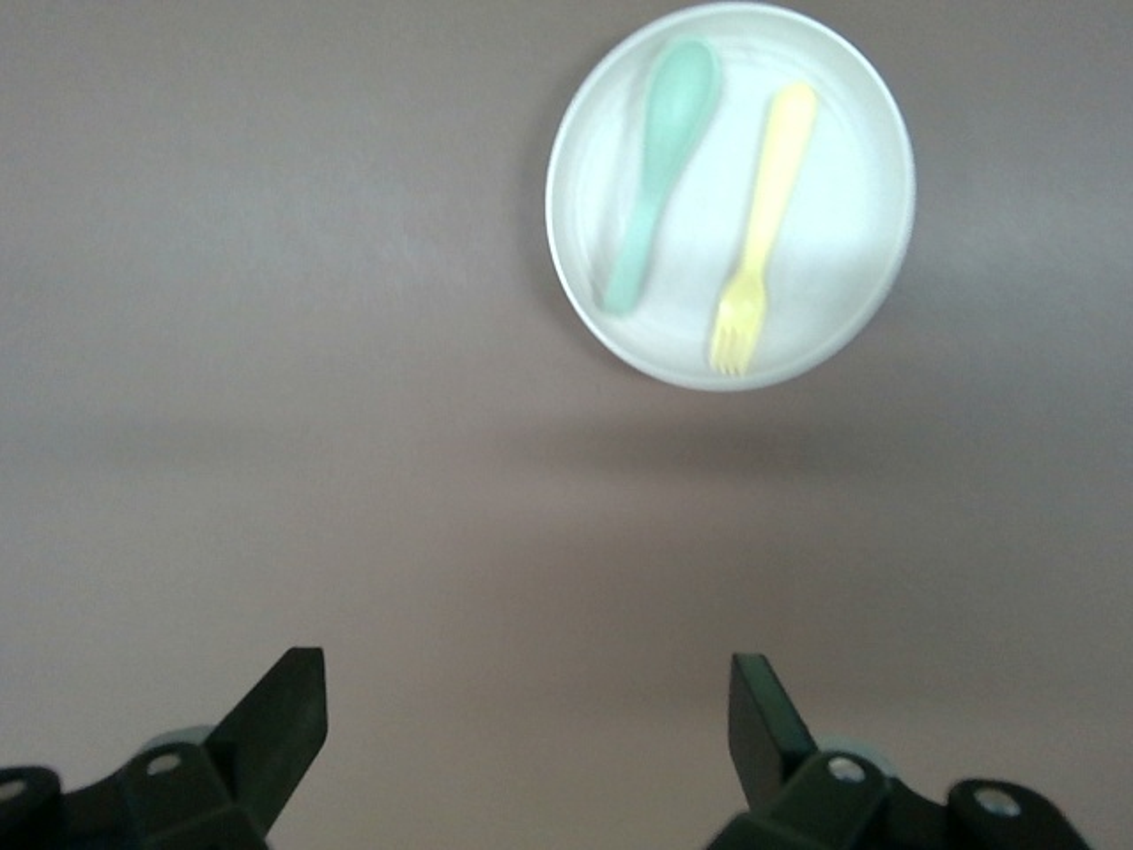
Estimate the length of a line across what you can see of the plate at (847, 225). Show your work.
True size: about 20.3 cm
Edge pixels: (546, 196), (914, 196)
Size in pixels = 914 - 546 = 368 px
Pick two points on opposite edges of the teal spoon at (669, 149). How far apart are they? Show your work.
True size: about 14.6 cm
Edge pixels: (629, 311), (696, 41)
Size in pixels = sqrt((696 - 629)^2 + (311 - 41)^2) = 278 px
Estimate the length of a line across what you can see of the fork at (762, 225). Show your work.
True size: about 16.2 cm
Edge pixels: (726, 372), (799, 82)
Size in pixels = sqrt((799 - 726)^2 + (372 - 82)^2) = 299 px
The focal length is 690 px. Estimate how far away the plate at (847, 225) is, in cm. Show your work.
Distance from the camera = focal length * true size / size in pixels = 690 * 20.3 / 368 = 38.1 cm
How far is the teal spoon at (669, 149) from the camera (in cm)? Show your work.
Distance from the camera = focal length * true size / size in pixels = 690 * 14.6 / 278 = 36.2 cm
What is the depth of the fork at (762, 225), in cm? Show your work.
Distance from the camera = focal length * true size / size in pixels = 690 * 16.2 / 299 = 37.4 cm
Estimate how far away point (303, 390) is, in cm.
41.9
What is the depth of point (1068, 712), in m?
0.471
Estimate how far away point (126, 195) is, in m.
0.391
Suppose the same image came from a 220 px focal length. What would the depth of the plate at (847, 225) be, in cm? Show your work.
Distance from the camera = focal length * true size / size in pixels = 220 * 20.3 / 368 = 12.1 cm
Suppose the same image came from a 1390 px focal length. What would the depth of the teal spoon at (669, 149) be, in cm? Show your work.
Distance from the camera = focal length * true size / size in pixels = 1390 * 14.6 / 278 = 73.0 cm
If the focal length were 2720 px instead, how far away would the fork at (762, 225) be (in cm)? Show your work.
Distance from the camera = focal length * true size / size in pixels = 2720 * 16.2 / 299 = 147.4 cm
